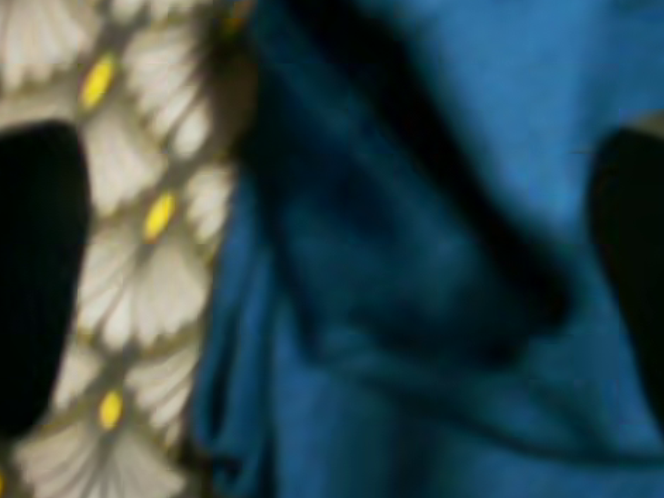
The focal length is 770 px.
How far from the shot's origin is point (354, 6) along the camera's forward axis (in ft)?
0.433

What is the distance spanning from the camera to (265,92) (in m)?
0.143

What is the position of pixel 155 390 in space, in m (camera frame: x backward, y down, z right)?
(-0.156, 0.028, -0.035)

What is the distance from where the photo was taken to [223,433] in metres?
0.152

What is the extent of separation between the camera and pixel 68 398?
0.153 metres

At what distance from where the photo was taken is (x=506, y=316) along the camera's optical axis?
0.499 ft

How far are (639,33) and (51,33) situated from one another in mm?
112

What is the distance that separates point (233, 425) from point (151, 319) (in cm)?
2.6

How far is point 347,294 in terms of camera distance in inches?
5.82

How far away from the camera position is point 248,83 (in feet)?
0.477

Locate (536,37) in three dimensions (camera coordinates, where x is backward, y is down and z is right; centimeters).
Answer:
(-13.5, -3.8, 3.7)

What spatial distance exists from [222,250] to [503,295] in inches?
2.21

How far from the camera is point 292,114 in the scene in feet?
0.460

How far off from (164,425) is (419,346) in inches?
2.12

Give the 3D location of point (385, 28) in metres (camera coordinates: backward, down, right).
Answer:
(-0.131, -0.038, 0.009)

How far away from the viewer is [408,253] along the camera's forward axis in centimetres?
14.6

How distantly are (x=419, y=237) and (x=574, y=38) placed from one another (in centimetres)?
4.7
